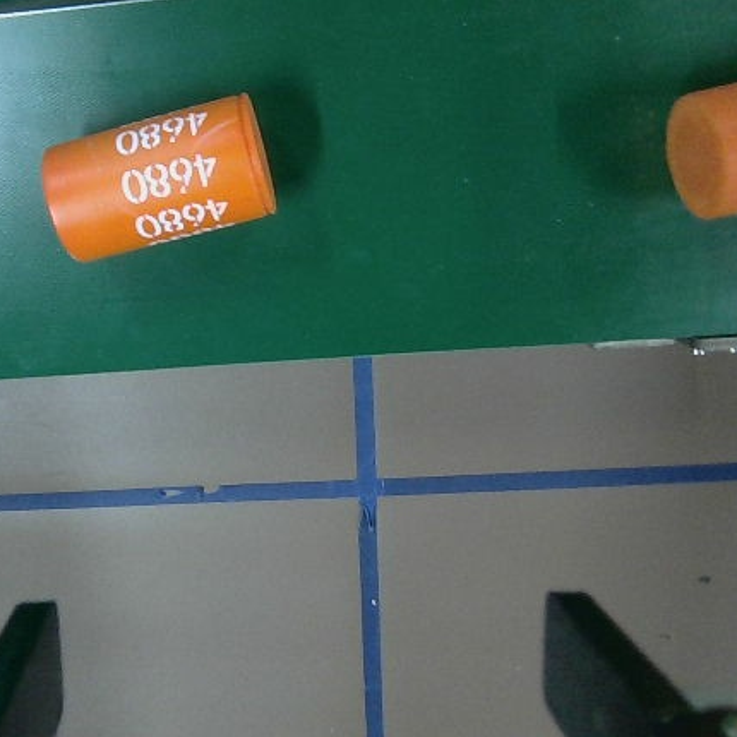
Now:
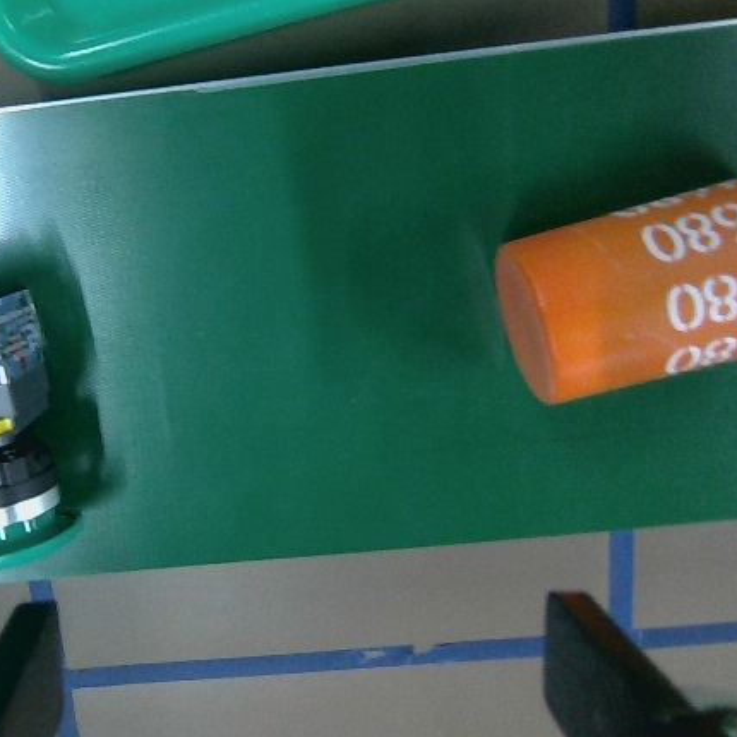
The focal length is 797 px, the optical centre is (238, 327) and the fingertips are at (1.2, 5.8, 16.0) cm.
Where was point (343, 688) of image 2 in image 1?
[150, 520]
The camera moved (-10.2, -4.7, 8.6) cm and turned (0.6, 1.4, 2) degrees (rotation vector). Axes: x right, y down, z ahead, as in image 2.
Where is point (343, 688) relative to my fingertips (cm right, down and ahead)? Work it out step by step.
In image 1: (150, 520)
Lens distortion: small
Without the rotation = (150, 520) rotated by (-0.6, -1.4, -2) degrees = (137, 533)
Disparity in x = 137 - 343 = -206 px
Pixels from centre = 137 - 238 = -101 px
Depth = (focal length * move right - pixels from centre * move ahead) / disparity = (797 * (-10.2) - (-101) * 8.6) / (-206) = (-8129.4 - (-868.6)) / (-206) = -7260.8 / (-206) = 35.2 cm
Right of the camera = (x - centre x) * depth / focal length = (343 - 238) * 35.2 / 797 = 4.6 cm
Down from the camera = (y - centre y) * depth / focal length = (688 - 327) * 35.2 / 797 = 15.9 cm
From the fingertips = (right, down, depth) - fingertips = (4.6, 15.9, 35.2) - (1.2, 5.8, 16.0) = (3.4, 10.1, 19.2) cm
Between the fingers? no
